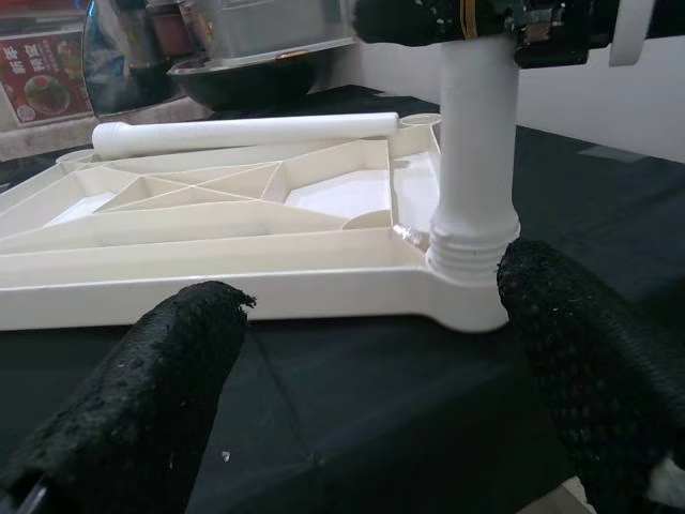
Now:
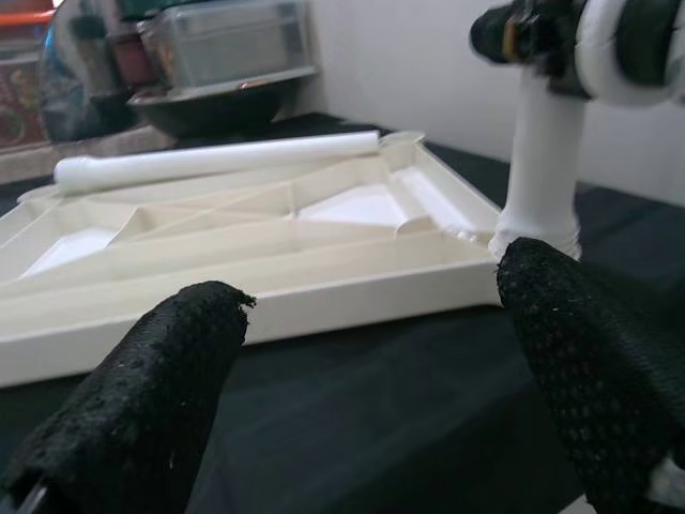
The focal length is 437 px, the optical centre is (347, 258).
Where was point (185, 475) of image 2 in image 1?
on the gripper
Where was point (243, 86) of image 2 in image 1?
[281, 56]
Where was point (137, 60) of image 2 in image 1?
[177, 31]
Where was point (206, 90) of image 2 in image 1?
[239, 61]
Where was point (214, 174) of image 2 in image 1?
[234, 146]
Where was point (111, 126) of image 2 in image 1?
[151, 98]
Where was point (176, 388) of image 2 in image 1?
on the gripper
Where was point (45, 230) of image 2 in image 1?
[67, 198]
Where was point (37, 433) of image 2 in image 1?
on the gripper
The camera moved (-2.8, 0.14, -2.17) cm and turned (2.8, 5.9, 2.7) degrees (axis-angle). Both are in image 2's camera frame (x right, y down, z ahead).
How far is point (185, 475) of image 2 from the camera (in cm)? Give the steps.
Same point in image 1: it moves with the camera, so can't triangulate
Depth by eye ~ 7.0 cm
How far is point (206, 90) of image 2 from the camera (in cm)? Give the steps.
Same point in image 1: (239, 61)
Lens distortion: small
With the camera's turn undone = (239, 61) rotated by (-2.8, -5.9, -2.7) degrees = (184, 87)
Disparity in x = 184 - 206 = -22 px
Pixels from centre = 184 - 347 = -163 px
Depth = (focal length * move right - pixels from centre * move ahead) / disparity = (437 * (-2.8) - (-163) * (-2.17)) / (-22) = (-1223.6 - 353.71) / (-22) = -1577.31 / (-22) = 71.7 cm
